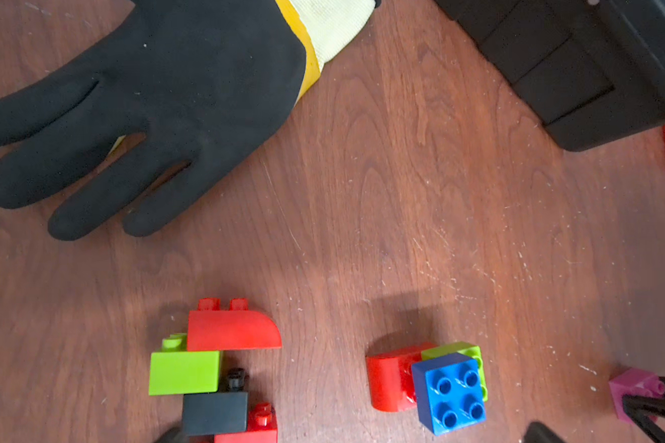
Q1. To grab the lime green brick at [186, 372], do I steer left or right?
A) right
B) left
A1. B) left

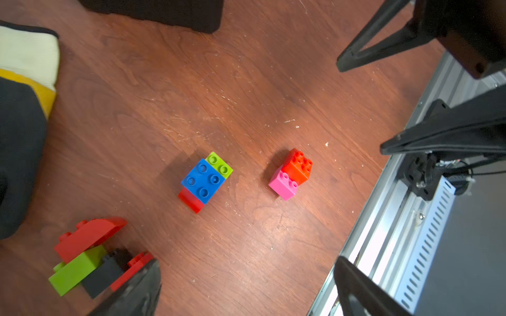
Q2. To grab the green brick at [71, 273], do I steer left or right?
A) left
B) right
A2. A) left

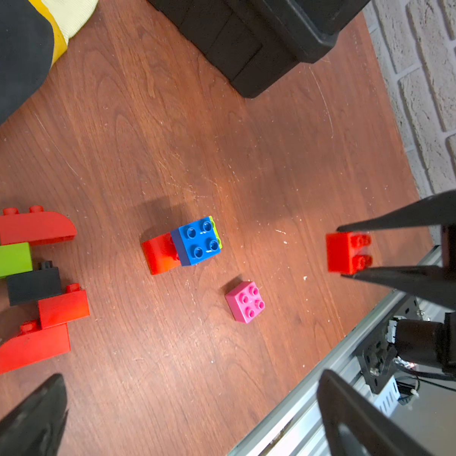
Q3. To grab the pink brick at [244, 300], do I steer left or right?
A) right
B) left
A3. A) right

